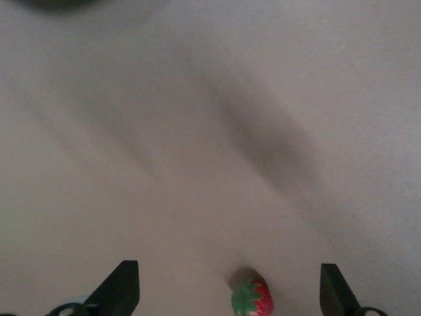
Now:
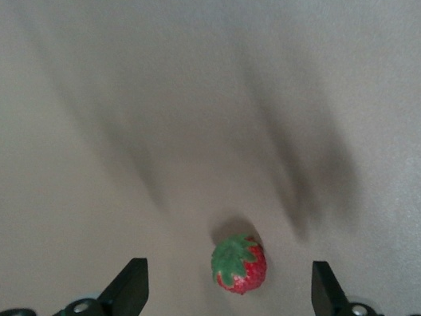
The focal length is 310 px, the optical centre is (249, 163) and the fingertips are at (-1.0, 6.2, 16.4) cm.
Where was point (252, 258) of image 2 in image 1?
[259, 297]
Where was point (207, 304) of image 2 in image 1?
out of view
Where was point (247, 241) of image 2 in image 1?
[253, 284]
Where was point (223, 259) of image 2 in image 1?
[239, 302]
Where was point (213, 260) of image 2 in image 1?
[233, 304]
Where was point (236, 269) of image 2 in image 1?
[249, 307]
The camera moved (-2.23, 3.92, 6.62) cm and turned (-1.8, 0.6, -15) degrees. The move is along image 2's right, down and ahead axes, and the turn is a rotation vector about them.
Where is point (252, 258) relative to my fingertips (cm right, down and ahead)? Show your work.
In image 1: (259, 297)
Lens distortion: small
With the camera's turn undone = (259, 297) rotated by (1.8, -0.6, 15) degrees = (222, 283)
Shift in x = 222 - 252 = -30 px
Pixels from centre = 222 - 249 = -27 px
Depth = (focal length × move right - pixels from centre × move ahead) / shift = (310 × (-2.23) - (-27) × 6.62) / (-30) = (-691.3 - (-178.74)) / (-30) = -512.56 / (-30) = 17.1 cm
Right of the camera = (x - centre x) × depth / focal length = (252 - 249) × 17.1 / 310 = 0.2 cm
Down from the camera = (y - centre y) × depth / focal length = (258 - 163) × 17.1 / 310 = 5.2 cm
Offset = (right, down, depth) - fingertips = (0.2, 5.2, 17.1) - (-1.0, 6.2, 16.4) = (1.2, -1.0, 0.7) cm
Between the fingers? maybe
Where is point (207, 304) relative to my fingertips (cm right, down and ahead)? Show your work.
In image 1: out of view, so can't triangulate
Depth ≈ 20.6 cm
Right of the camera = (x - centre x) × depth / focal length = (207 - 249) × 20.6 / 310 = -2.8 cm
Down from the camera = (y - centre y) × depth / focal length = (304 - 163) × 20.6 / 310 = 9.4 cm
Offset = (right, down, depth) - fingertips = (-2.8, 9.4, 20.6) - (-1.0, 6.2, 16.4) = (-1.8, 3.2, 4.2) cm
Between the fingers? no
